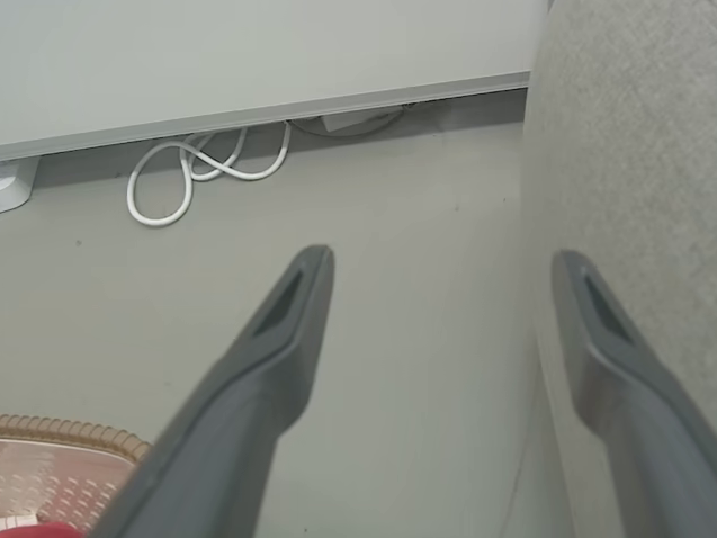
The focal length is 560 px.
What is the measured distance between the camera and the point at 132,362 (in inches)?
21.20

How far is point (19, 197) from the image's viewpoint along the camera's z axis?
2.420 feet

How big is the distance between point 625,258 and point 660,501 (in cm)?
10.9

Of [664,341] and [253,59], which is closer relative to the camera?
[664,341]

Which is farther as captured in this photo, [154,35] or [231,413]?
[154,35]

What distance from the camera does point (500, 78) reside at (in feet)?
1.944

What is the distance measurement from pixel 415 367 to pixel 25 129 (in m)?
0.523

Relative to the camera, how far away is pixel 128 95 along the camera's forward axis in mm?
629

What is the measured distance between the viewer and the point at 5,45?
1.936 feet

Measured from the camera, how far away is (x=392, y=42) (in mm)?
568

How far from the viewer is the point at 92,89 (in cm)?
62.5

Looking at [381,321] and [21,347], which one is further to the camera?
[21,347]

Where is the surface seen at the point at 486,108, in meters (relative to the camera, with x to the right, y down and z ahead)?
(0.164, -0.207, 0.686)

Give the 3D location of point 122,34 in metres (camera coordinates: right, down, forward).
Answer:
(-0.234, -0.235, 0.575)

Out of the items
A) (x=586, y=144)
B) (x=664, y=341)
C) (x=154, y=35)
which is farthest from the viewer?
(x=154, y=35)

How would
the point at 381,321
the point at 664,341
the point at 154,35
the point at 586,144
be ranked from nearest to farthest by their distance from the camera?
1. the point at 664,341
2. the point at 586,144
3. the point at 381,321
4. the point at 154,35

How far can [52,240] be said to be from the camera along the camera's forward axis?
68.2cm

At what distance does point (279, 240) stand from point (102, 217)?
23.0cm

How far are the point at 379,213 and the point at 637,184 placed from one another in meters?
0.457

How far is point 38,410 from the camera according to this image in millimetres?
524

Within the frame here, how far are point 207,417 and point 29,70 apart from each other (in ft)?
2.175

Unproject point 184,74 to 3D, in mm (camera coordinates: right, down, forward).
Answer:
(-183, -207, 607)

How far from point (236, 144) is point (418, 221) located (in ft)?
0.909
